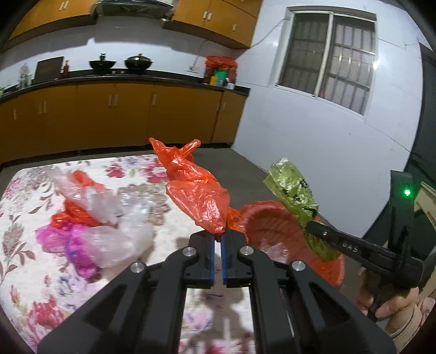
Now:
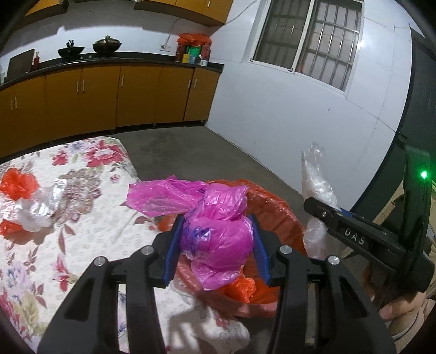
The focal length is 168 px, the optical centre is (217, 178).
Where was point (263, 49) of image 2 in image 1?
[287, 74]
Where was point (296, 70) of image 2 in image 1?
[319, 95]
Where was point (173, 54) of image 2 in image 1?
[202, 76]
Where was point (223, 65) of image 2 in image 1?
[249, 89]
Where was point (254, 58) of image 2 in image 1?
[279, 83]
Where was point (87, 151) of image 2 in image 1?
[144, 167]
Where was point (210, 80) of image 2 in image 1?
[237, 104]
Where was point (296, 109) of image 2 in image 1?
[319, 134]
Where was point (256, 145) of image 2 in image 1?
hidden
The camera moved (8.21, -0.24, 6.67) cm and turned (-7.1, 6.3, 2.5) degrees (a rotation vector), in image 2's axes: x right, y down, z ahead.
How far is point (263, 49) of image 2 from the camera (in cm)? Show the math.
Match in image 1: (287, 74)
Lens distortion: too large to triangulate
Estimated depth: about 144.7 cm
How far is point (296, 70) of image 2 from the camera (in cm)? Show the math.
Match in image 1: (319, 95)
Lens distortion: too large to triangulate
Estimated depth: about 120.2 cm
